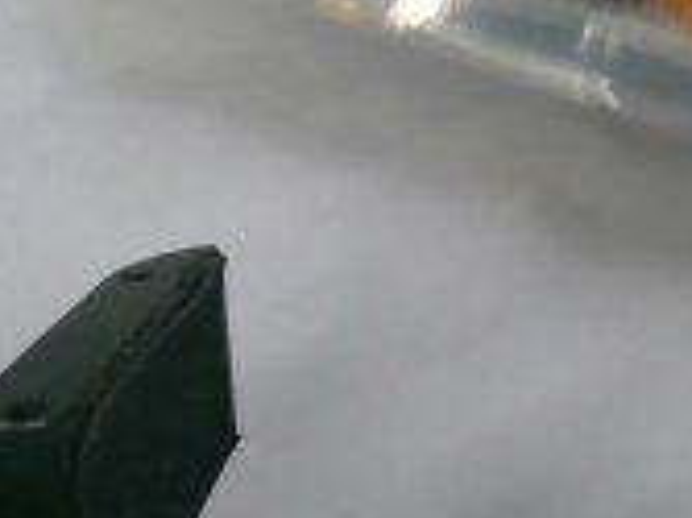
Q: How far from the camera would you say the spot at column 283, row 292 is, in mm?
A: 164mm
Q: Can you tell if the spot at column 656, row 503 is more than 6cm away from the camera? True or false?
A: true
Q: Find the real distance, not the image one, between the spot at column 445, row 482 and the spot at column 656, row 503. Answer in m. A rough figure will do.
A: 0.03m
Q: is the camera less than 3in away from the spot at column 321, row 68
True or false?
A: false
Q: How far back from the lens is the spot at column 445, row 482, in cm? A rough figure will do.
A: 15cm
